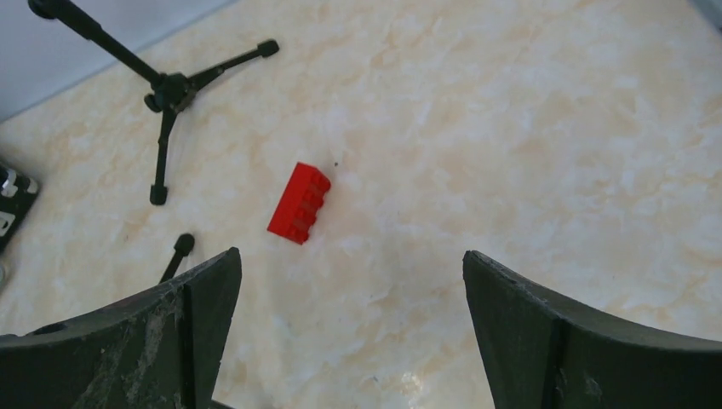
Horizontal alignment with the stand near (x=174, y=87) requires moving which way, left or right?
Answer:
left
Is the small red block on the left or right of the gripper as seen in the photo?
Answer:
left
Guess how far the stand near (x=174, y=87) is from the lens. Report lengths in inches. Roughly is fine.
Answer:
15 in
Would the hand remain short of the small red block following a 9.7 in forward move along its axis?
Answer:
no
